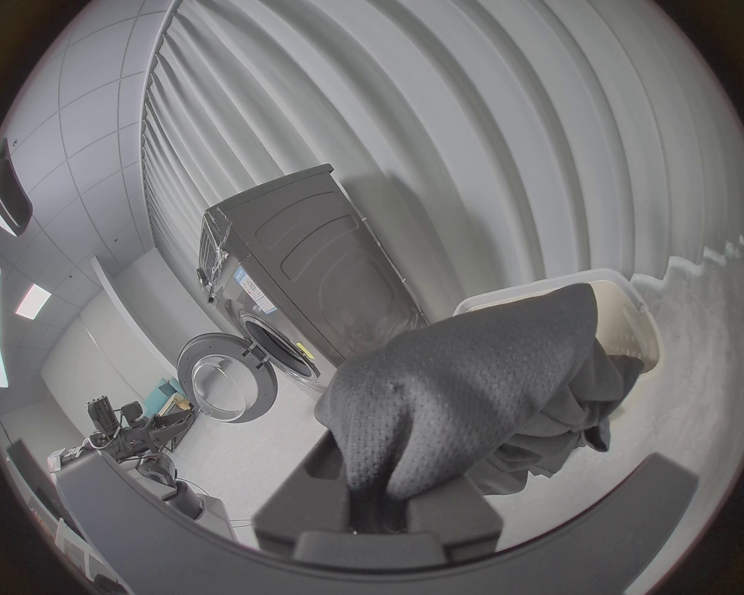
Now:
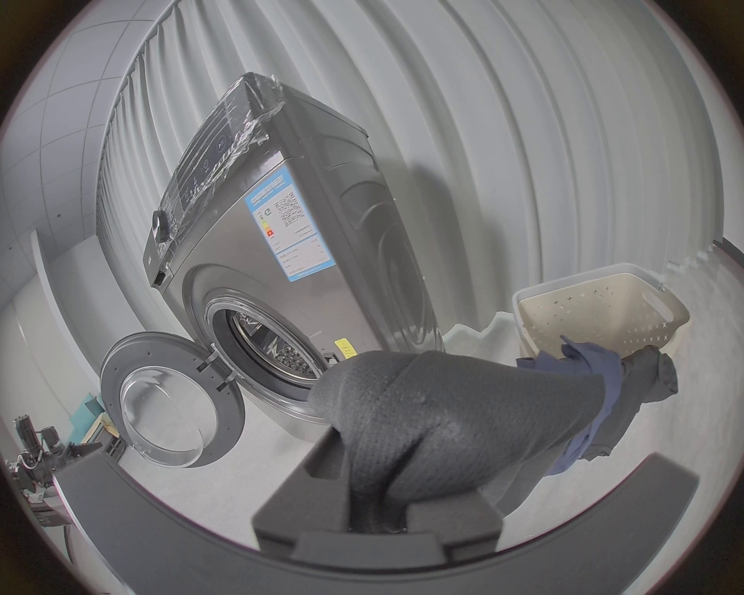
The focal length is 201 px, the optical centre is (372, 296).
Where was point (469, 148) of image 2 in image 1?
[440, 146]
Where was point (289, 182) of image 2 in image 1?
[245, 273]
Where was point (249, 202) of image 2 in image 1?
[236, 278]
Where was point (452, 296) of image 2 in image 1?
[449, 289]
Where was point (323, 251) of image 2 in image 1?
[270, 303]
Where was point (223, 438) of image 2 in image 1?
[261, 401]
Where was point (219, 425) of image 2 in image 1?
[259, 392]
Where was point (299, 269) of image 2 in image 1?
[266, 309]
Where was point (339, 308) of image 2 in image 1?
[289, 327]
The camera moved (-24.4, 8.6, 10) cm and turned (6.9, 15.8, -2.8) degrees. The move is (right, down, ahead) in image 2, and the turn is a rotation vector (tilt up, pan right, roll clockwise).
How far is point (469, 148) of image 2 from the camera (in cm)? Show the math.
Match in image 1: (440, 146)
Lens distortion: too large to triangulate
Depth ~ 53.8 cm
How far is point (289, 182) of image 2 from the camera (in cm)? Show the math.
Match in image 1: (245, 273)
Lens distortion: too large to triangulate
Depth ~ 16.6 cm
